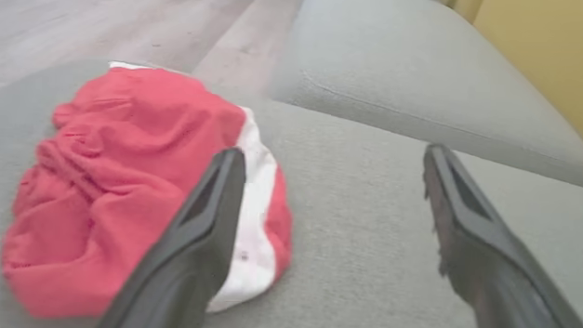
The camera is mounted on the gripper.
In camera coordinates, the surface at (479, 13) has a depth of 1567 mm.
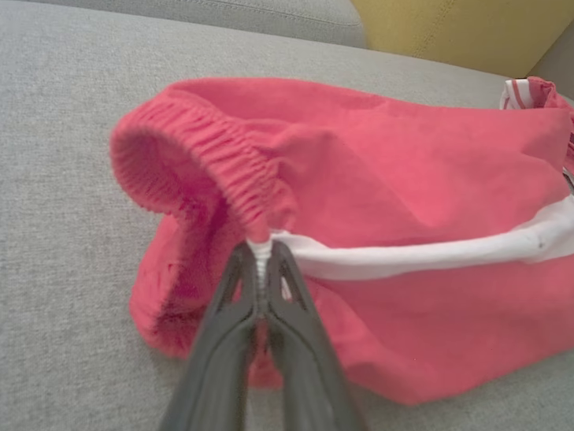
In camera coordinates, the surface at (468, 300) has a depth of 144 mm.
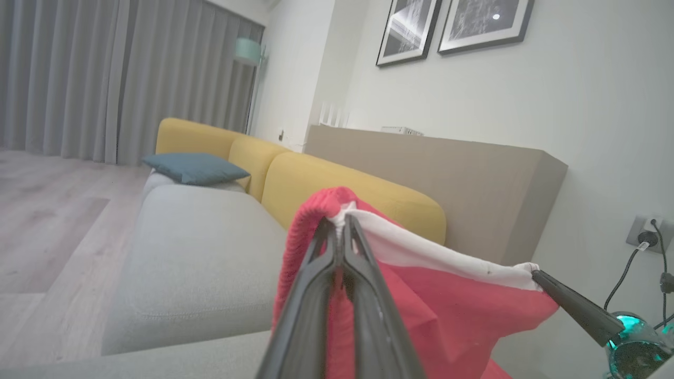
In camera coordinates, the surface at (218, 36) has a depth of 3146 mm.
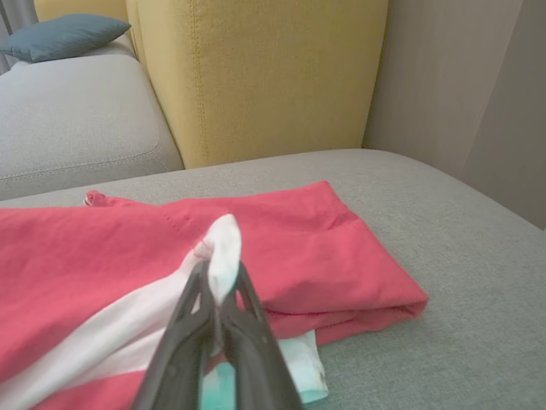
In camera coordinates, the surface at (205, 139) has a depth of 522 mm.
